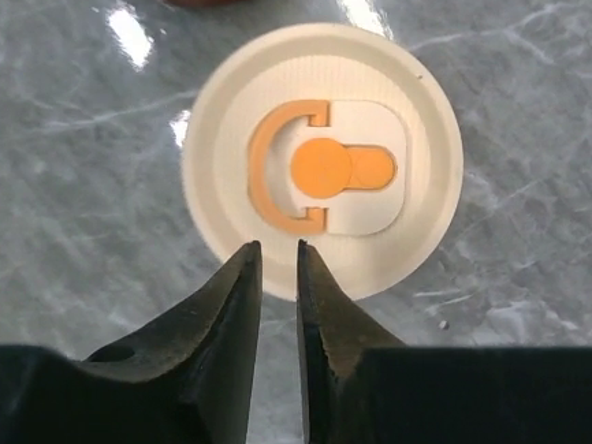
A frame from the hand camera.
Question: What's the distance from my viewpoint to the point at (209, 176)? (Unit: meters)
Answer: 0.226 meters

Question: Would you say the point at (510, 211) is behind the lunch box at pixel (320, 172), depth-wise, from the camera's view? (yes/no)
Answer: yes

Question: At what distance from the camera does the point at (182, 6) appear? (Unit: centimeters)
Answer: 27.6 centimeters

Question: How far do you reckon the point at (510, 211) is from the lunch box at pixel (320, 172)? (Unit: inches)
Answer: 4.7 inches

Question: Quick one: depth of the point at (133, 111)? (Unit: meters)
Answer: 0.291 meters

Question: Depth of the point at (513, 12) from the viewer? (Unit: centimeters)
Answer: 26.0 centimeters

